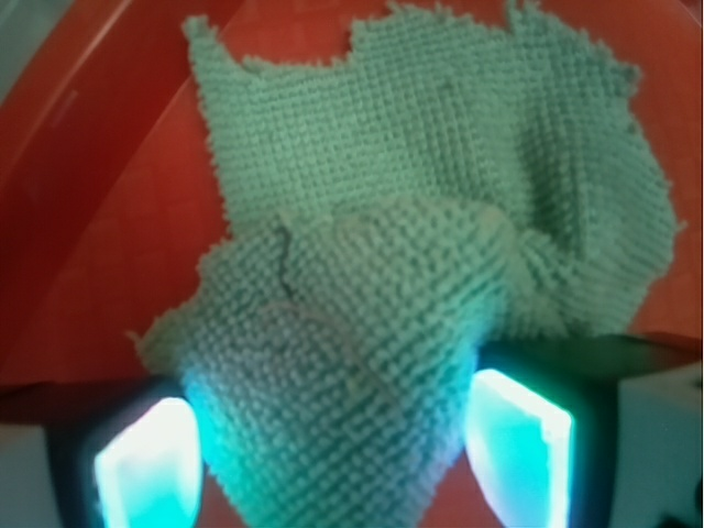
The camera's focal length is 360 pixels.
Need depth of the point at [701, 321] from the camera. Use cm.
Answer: 8.6 centimetres
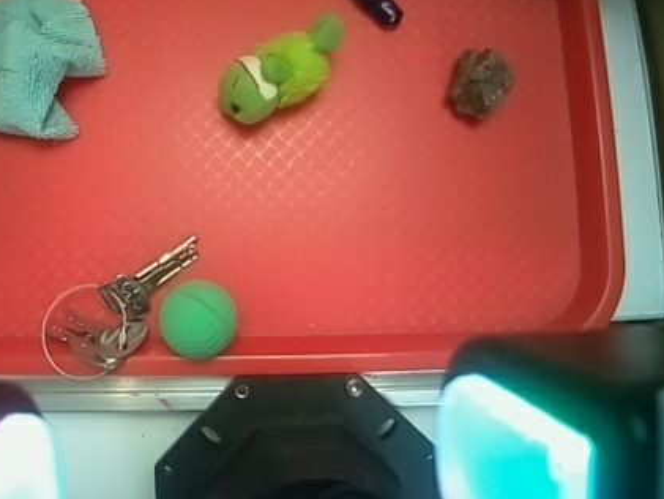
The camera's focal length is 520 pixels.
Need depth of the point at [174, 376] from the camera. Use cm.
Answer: 27.6 centimetres
